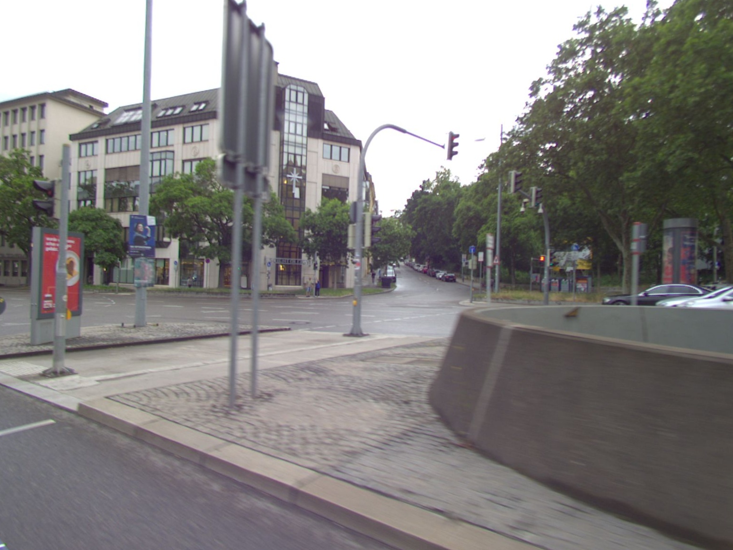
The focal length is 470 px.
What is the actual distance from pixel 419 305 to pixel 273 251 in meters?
26.2

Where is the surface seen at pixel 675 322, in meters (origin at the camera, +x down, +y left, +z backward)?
(0.84, -5.57, -9.02)

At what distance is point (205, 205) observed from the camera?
37.7m

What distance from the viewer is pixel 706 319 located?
29.5 ft

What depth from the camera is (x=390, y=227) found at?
62.1m

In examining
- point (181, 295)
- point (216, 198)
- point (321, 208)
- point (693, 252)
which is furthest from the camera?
point (321, 208)

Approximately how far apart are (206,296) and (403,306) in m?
18.3

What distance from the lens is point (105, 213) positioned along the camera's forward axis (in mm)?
49315

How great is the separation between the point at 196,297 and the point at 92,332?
2737 centimetres

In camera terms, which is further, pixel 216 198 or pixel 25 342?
pixel 216 198

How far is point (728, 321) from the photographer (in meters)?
8.96

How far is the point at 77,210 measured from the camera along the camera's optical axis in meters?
48.8

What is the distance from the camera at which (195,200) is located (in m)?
36.2

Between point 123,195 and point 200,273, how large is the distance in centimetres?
1347

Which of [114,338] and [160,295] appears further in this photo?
[160,295]

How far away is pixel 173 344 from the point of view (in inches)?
415

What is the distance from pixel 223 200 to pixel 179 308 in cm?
1665

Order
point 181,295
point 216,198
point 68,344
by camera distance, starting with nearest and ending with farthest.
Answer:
point 68,344 < point 216,198 < point 181,295

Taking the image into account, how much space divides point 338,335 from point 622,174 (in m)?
22.3

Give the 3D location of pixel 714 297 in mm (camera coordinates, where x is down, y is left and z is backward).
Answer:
(672, -10799, -15601)

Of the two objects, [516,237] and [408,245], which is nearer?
[516,237]

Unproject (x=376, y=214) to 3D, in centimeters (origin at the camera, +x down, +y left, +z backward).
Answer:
(-159, -27, -1279)

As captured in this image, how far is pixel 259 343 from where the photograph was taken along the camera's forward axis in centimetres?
1082
